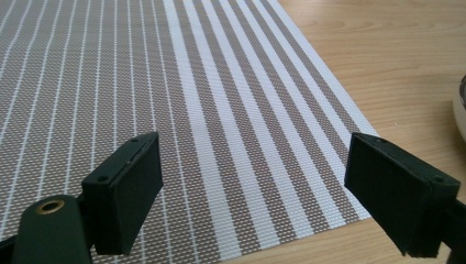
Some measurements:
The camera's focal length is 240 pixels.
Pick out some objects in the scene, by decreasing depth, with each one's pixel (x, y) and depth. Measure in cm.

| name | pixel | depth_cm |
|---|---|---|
| white bowl | [458, 100] | 19.8 |
| striped woven placemat | [254, 128] | 17.7 |

